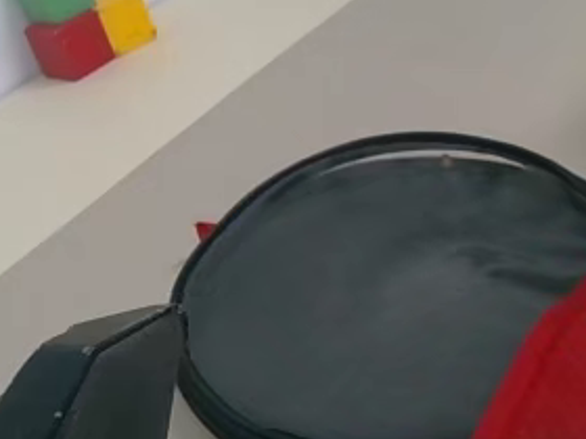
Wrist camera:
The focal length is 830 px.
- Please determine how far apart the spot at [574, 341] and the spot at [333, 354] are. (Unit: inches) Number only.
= 3.6
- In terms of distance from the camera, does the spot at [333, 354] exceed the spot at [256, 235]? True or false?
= false
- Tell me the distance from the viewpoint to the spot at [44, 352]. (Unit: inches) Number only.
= 3.1
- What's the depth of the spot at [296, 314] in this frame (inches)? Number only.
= 13.3
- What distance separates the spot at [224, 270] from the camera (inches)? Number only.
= 14.6
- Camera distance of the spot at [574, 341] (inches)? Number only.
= 10.9
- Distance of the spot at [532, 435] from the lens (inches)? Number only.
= 10.1
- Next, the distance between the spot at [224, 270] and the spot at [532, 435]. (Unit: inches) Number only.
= 6.4
